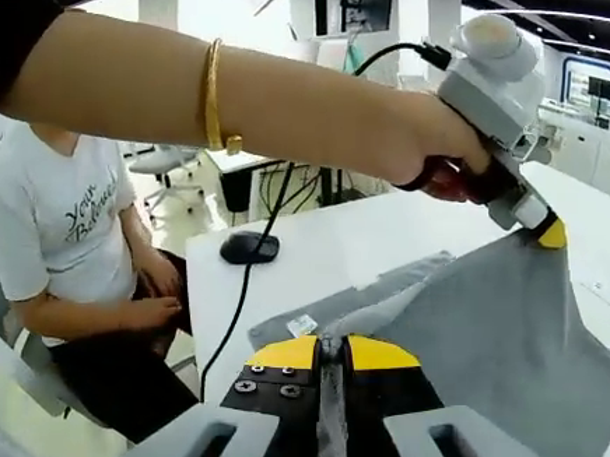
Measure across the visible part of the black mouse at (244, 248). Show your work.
True size ≈ 9.5 cm
Endpoints: (221, 248), (279, 248)
Size in pixels = 279 - 221 = 58 px
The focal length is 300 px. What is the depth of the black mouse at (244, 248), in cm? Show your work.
Depth = focal length · true size / size in pixels = 300 · 9.5 / 58 = 49.1 cm
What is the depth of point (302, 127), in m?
0.150
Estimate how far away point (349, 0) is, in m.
1.580
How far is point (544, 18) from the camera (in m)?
3.873
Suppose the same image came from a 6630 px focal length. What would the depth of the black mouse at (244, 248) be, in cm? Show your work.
Depth = focal length · true size / size in pixels = 6630 · 9.5 / 58 = 1085.9 cm
